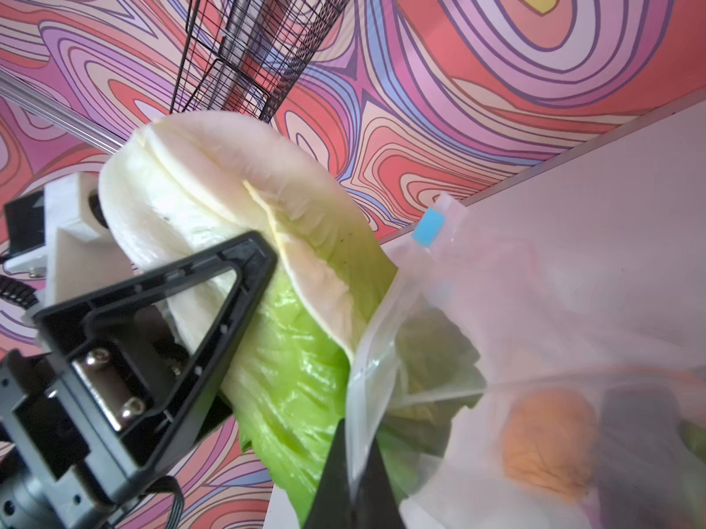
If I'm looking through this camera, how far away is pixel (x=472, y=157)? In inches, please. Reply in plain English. Close to 20.5 inches.
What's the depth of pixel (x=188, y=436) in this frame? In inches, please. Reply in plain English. Somewhere near 4.2 inches.
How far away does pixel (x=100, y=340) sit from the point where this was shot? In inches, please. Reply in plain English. Roughly 4.1 inches from the viewpoint.
